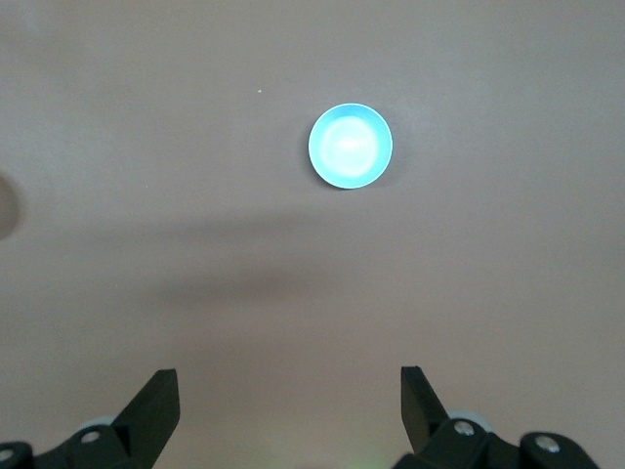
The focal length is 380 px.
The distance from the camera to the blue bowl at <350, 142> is 58.0 cm.
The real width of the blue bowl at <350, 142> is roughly 12.5 cm.
